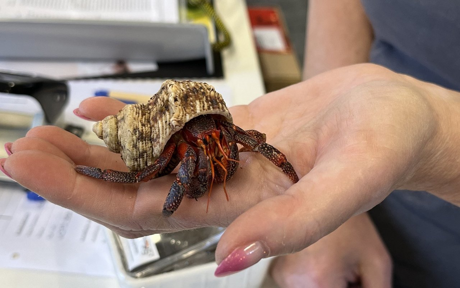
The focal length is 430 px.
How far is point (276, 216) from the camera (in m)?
0.152
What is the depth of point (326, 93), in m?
0.235
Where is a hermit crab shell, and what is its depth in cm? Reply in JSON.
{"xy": [159, 120], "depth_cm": 20.8}
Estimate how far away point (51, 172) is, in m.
0.175
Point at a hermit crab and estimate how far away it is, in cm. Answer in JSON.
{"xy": [180, 141], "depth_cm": 22.5}
